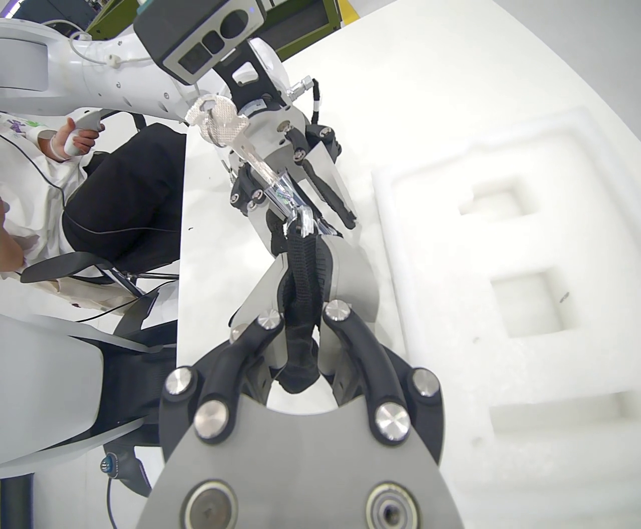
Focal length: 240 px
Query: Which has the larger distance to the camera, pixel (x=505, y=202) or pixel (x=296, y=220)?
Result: pixel (x=505, y=202)
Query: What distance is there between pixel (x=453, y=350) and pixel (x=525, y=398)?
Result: roughly 5.9 cm
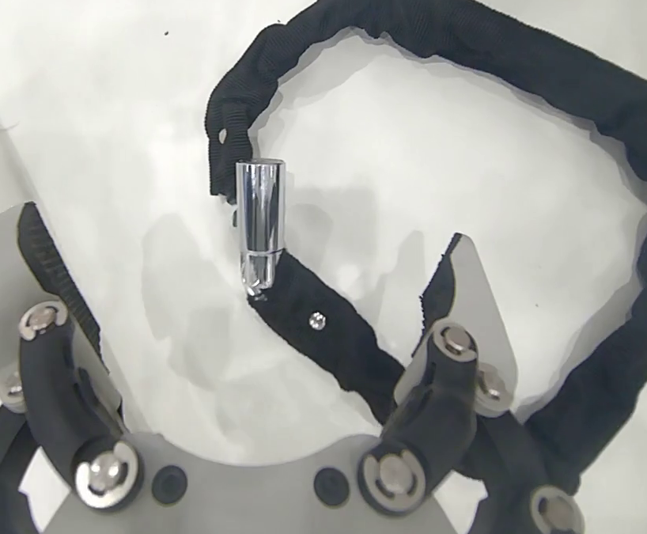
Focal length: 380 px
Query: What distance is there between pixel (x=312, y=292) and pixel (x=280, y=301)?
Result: roughly 1.4 cm
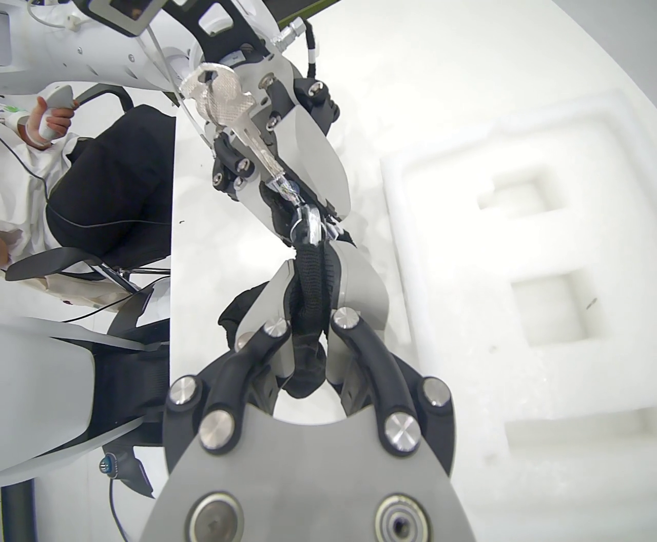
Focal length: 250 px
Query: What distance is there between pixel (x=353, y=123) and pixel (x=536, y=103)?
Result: roughly 19.5 cm
